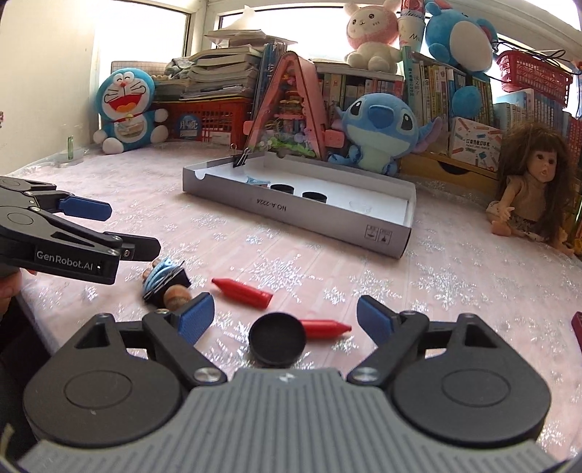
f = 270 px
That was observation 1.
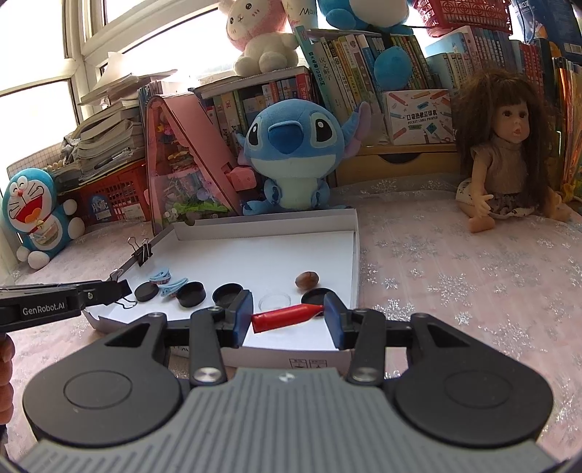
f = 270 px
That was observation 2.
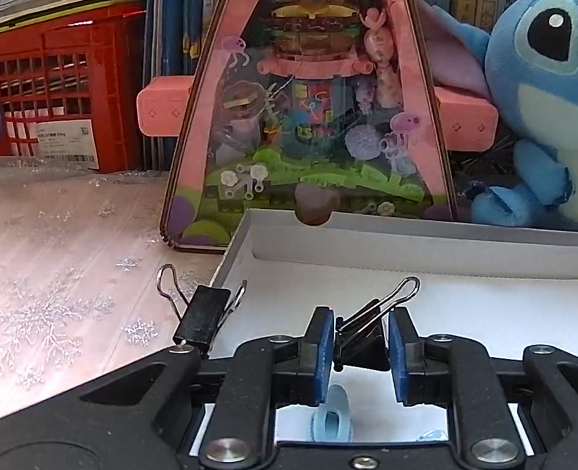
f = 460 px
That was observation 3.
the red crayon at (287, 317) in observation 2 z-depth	12 centimeters.
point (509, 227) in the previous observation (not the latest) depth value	29 centimeters.
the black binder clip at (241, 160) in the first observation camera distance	47 centimeters.
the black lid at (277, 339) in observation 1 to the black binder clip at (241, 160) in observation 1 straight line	38 centimeters.
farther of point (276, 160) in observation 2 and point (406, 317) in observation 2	Point (276, 160) in observation 2.
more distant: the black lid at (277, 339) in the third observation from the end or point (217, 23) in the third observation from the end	Point (217, 23) in the third observation from the end.
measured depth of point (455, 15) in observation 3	33 centimeters.
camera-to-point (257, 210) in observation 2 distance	39 centimeters.
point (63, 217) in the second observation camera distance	52 centimeters.
